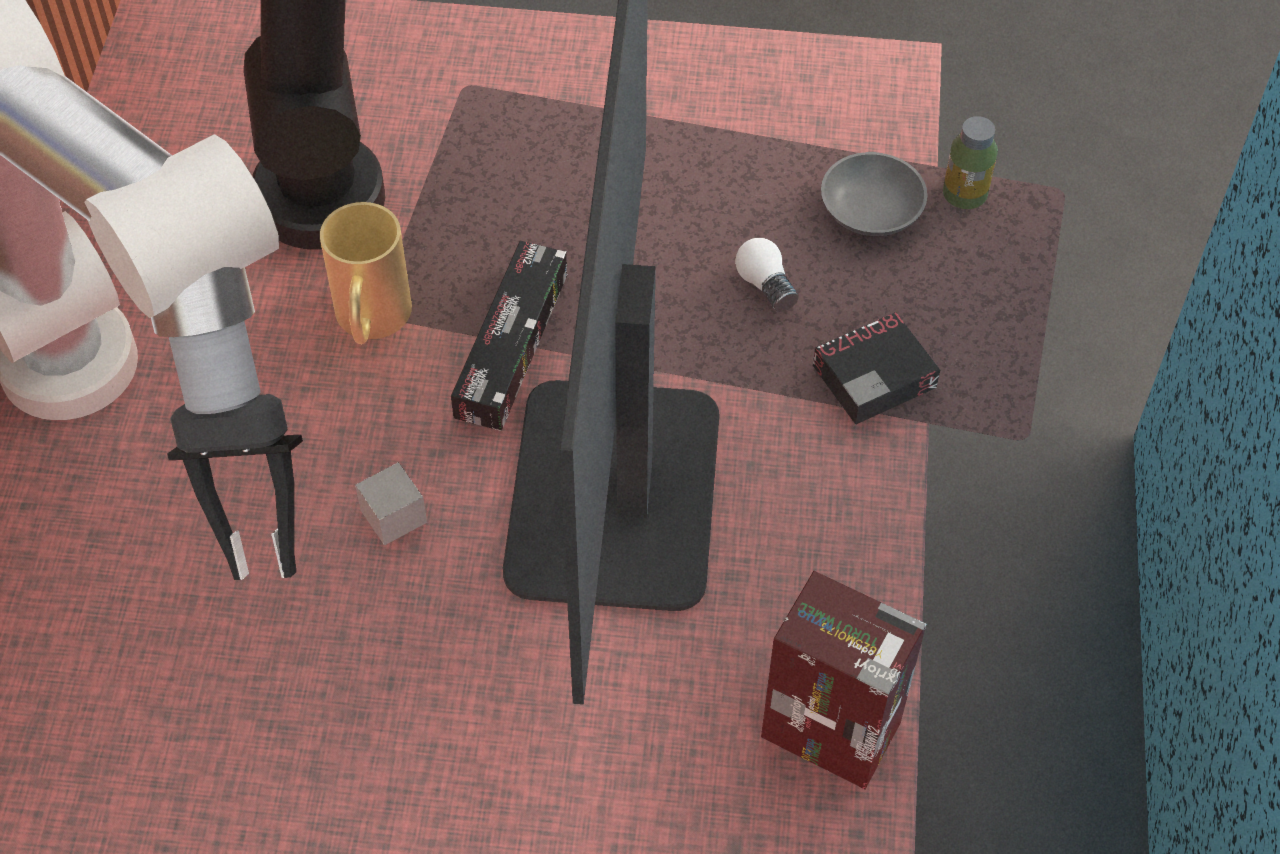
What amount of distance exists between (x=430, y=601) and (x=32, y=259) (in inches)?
16.53

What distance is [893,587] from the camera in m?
1.638

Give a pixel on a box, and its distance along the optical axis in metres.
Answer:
(840,678), 1.417 metres

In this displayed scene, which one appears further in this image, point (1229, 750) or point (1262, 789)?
point (1229, 750)

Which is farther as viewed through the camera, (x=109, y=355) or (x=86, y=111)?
(x=109, y=355)

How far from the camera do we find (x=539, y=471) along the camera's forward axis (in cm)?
168.9

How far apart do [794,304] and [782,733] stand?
432 millimetres

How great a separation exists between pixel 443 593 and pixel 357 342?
0.248 meters

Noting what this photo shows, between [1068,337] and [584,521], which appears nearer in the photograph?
[584,521]

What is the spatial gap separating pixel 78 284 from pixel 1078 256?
4.969 ft

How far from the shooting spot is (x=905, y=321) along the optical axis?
179.4cm

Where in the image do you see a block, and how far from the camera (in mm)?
(391, 503), 1633 mm

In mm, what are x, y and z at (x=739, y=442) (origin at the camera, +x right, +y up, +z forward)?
(87, -14, 1719)

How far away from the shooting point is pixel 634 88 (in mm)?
1488

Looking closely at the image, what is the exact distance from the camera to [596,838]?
151.2cm

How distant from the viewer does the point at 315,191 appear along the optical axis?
1.805 m

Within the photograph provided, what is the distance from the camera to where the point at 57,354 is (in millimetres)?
1688

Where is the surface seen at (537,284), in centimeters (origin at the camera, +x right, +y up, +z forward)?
(-9.2, 12.8, 177.0)

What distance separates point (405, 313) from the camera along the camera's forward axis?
1.780m
